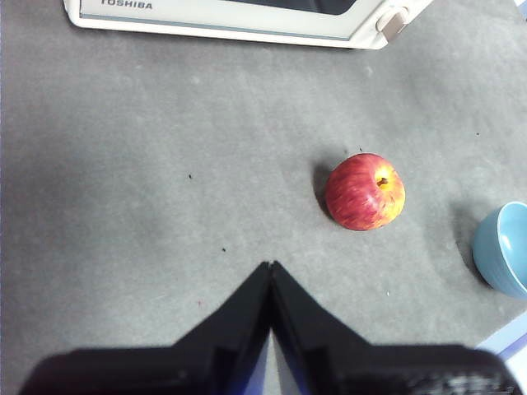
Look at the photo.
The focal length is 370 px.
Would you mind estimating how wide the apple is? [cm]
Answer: roughly 7.6 centimeters
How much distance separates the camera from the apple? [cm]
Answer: Its depth is about 35.3 centimeters.
